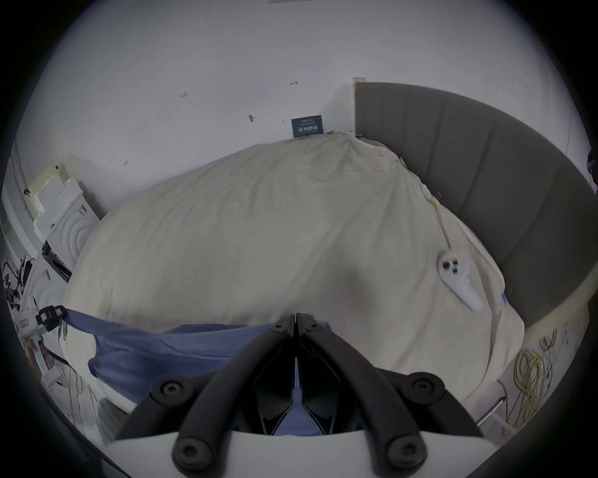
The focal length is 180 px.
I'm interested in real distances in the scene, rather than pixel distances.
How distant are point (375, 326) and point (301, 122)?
1.04m

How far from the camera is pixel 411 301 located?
9.80 inches

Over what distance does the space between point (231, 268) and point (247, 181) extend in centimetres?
36.6

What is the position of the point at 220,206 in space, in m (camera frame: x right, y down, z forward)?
(-0.249, -0.103, 0.516)

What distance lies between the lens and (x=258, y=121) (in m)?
0.84

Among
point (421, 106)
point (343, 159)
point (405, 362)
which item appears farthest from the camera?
point (343, 159)

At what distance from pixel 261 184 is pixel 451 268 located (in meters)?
0.57

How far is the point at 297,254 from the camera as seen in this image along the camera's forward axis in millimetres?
354

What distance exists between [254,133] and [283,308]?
0.98 meters

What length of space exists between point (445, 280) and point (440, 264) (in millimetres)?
34

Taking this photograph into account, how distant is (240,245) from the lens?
1.295 ft

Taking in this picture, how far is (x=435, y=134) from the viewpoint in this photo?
0.32 m

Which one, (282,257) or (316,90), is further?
(316,90)

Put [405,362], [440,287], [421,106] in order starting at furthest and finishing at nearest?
[421,106]
[440,287]
[405,362]

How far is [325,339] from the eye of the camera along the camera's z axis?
2.82 inches

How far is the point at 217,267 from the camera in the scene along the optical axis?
0.36 meters

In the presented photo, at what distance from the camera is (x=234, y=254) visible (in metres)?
0.38

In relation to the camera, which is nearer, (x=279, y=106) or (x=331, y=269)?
(x=331, y=269)

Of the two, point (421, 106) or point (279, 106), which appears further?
point (279, 106)

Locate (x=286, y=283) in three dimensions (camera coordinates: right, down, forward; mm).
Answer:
(-24, 80, 317)

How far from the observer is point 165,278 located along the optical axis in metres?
0.36

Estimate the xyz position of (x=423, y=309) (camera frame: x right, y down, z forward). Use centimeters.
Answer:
(20.7, 11.7, 23.4)

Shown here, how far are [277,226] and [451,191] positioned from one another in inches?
17.74
